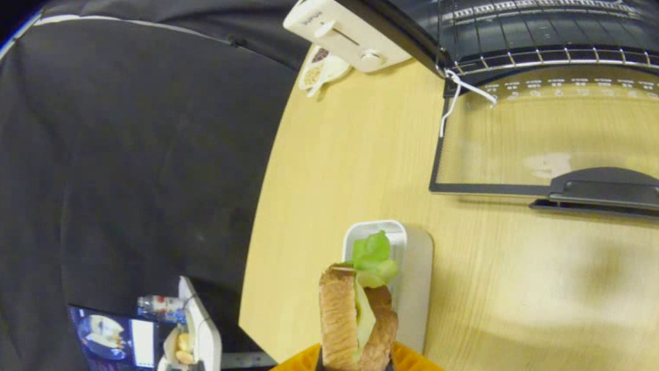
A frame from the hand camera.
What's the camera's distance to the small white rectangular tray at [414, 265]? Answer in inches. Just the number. 9.0
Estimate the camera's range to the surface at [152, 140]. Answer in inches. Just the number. 34.1
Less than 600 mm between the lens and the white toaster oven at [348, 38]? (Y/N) Y
